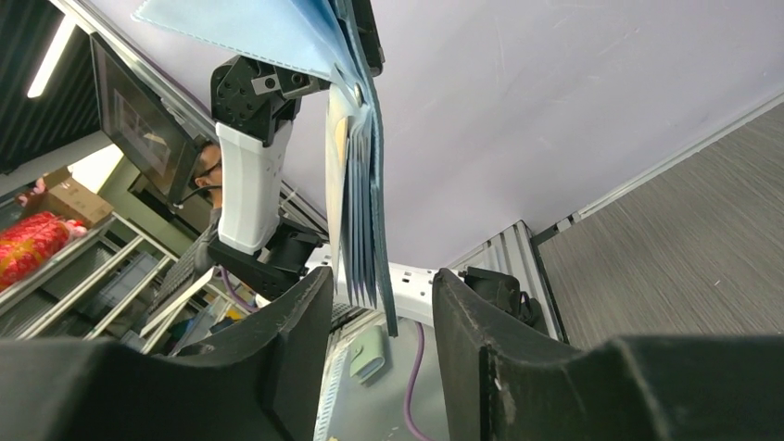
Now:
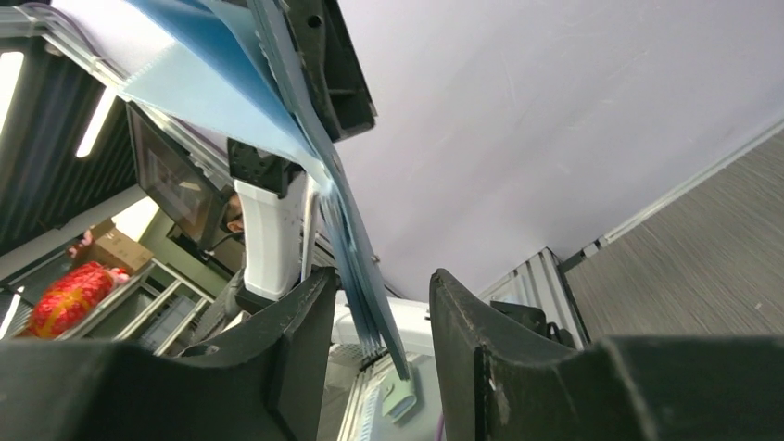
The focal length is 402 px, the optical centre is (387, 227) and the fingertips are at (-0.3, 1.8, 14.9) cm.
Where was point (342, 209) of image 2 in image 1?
[374, 140]
